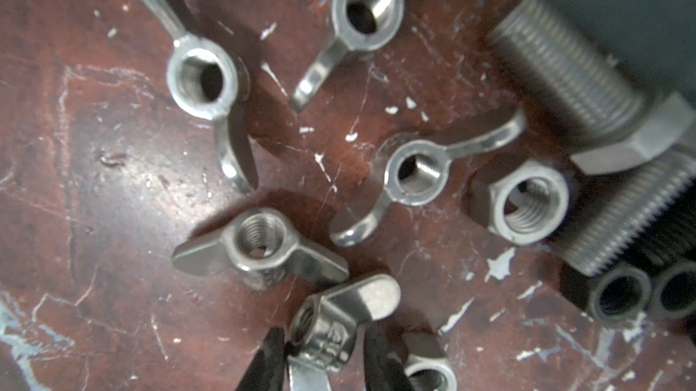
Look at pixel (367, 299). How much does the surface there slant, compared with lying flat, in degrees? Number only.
9
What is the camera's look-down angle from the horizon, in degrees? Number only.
71
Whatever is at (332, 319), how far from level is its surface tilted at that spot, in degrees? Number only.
38
